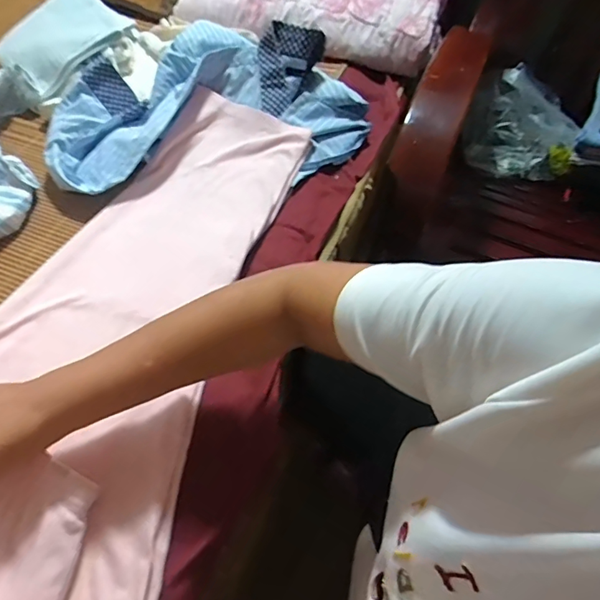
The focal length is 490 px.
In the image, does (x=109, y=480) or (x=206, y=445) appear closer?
(x=109, y=480)

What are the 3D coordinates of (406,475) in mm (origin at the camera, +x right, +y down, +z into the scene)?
(79, 130, 358)

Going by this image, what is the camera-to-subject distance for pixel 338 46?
0.82 meters

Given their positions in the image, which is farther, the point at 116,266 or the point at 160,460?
the point at 116,266

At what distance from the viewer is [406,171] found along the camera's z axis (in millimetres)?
601

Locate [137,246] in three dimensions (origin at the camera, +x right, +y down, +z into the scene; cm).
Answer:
(-20.0, -6.6, 59.7)

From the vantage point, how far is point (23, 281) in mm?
568

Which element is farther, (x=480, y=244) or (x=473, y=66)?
(x=480, y=244)

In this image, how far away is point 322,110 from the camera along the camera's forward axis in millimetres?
701

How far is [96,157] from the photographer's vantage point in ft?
2.15

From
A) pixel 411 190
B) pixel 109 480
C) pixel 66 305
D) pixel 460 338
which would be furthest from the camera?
pixel 411 190

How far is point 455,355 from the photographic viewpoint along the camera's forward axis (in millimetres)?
280

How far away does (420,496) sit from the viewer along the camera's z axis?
33.2 centimetres

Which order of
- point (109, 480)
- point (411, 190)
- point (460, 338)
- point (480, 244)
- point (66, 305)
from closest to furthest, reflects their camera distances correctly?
point (460, 338) < point (109, 480) < point (66, 305) < point (411, 190) < point (480, 244)

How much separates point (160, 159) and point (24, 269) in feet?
0.74

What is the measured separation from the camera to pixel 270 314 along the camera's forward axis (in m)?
0.40

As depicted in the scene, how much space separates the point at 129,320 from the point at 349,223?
32.4 cm

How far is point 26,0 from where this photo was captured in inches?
35.85

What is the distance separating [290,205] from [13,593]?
494 mm

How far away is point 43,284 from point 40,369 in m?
0.12

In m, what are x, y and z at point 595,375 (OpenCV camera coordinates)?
(0.126, 0.032, 0.207)

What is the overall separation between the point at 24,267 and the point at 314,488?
1.546 ft

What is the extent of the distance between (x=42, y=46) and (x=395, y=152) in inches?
22.73
